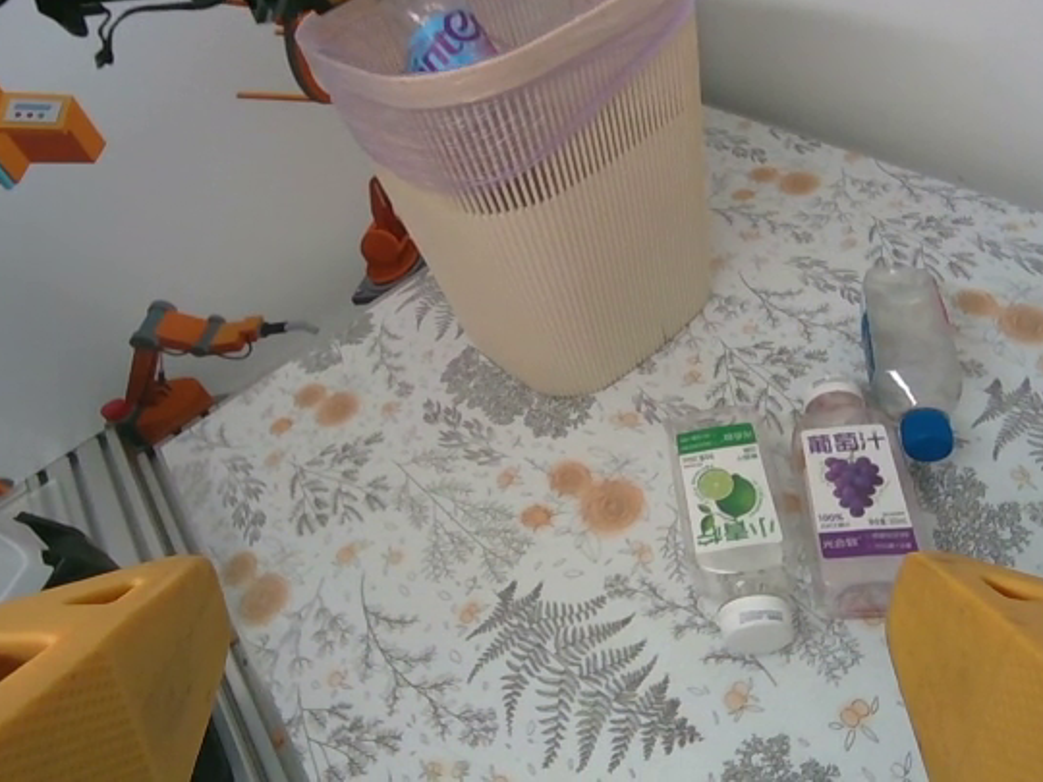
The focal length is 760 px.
### Should a person facing the camera turn right to look at the blue cap at pixel (926,429)?
1: no
2: yes
1: no

### If someone claimed the blue cap at pixel (926,429) is larger than the grape-label bottle at pixel (848,458), would they be in error?
1: yes
2: no
1: yes

